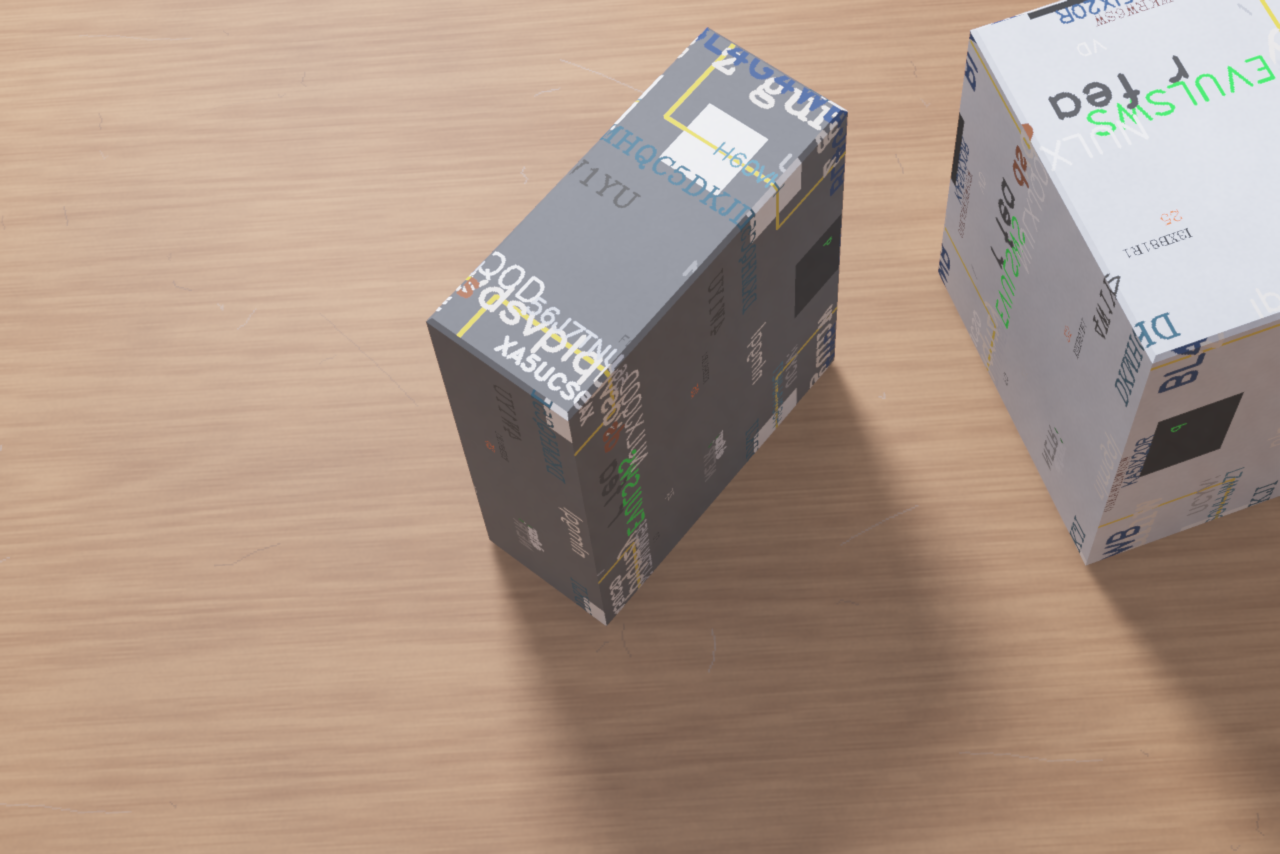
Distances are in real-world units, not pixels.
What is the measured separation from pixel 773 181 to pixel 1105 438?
7.3 cm

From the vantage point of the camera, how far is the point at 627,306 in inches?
12.59

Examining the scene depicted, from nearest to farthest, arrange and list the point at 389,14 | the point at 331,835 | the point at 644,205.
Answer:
the point at 644,205, the point at 331,835, the point at 389,14

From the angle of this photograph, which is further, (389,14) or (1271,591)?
(389,14)

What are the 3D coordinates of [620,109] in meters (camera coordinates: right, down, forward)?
(-0.004, -0.067, 0.439)

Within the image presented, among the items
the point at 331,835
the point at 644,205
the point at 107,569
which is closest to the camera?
the point at 644,205

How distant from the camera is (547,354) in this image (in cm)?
31.7

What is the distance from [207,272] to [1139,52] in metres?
0.192

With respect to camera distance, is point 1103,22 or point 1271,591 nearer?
point 1103,22

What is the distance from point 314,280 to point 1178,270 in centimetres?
18.0

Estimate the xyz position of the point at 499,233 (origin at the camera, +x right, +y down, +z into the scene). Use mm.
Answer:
(-29, -40, 426)

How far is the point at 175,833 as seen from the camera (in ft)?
1.220

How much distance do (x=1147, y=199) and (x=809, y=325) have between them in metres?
0.074

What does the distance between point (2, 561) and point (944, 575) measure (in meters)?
0.178

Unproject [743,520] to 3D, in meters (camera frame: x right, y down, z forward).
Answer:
(0.020, 0.018, 0.394)

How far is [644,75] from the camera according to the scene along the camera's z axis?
0.443m

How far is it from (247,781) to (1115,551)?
16.3 cm

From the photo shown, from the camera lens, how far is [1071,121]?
33.7 centimetres

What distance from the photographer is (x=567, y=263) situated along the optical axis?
324 mm

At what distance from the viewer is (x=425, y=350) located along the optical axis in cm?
41.5

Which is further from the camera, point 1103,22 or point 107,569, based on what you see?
point 107,569

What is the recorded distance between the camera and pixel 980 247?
1.254ft

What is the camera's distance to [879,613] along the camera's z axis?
384 millimetres
